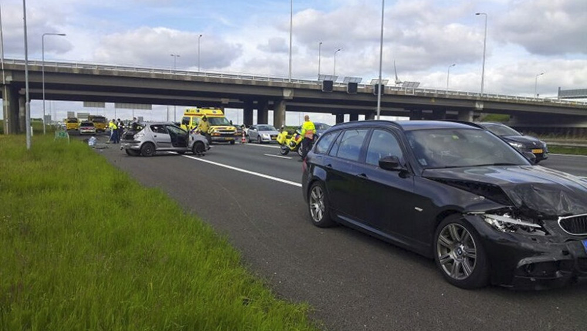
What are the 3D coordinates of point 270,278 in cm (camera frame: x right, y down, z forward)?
(-22, 111, 457)

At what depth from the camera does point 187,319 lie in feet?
9.54

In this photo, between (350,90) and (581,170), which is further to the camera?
(350,90)

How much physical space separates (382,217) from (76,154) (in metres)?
14.6

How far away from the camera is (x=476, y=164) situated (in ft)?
16.8

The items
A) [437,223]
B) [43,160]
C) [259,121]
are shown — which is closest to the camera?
[437,223]

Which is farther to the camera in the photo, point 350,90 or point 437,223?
point 350,90

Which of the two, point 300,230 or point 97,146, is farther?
point 97,146

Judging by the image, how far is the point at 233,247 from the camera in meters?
5.28

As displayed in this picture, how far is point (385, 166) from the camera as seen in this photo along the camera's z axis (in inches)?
205

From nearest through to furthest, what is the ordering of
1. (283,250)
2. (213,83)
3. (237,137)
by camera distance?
(283,250), (237,137), (213,83)

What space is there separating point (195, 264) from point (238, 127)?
4376 cm

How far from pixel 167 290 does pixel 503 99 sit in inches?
2740

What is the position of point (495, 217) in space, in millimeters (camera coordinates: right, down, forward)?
(1748, 453, 4039)

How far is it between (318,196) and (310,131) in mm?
11954

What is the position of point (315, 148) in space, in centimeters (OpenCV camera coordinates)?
(35, -27, 744)

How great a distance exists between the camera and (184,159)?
64.8ft

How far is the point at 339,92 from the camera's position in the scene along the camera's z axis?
56438 mm

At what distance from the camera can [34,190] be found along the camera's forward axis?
26.7 ft

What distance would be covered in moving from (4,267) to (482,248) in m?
3.95

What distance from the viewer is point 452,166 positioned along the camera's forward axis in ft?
16.4

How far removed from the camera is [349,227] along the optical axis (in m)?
6.27

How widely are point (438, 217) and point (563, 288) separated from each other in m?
1.27
